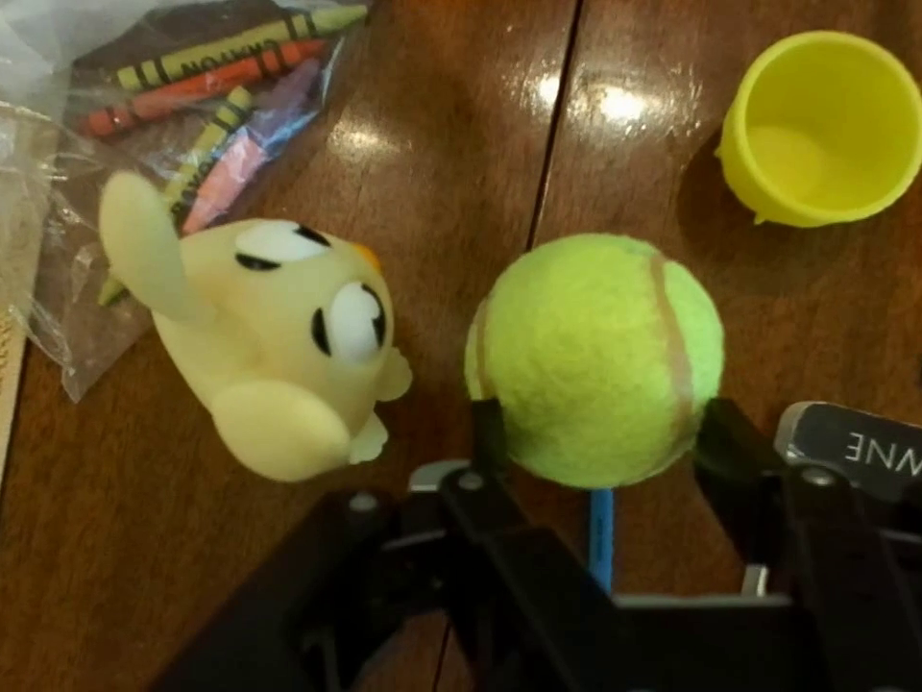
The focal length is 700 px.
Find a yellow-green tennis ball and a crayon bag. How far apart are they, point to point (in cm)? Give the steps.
Yellow-green tennis ball: at (597, 359), depth ≈ 14.6 cm
Crayon bag: at (175, 107), depth ≈ 23.1 cm
Difference across the image ≈ 14.9 cm
Depth difference = 23.1 − 14.6 = 8.5 cm
Total distance = √(difference across the image² + depth difference²) = √(14.9² + 8.5²) = 17.2 cm
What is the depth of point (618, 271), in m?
0.152
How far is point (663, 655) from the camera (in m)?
0.084
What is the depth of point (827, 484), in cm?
12.4
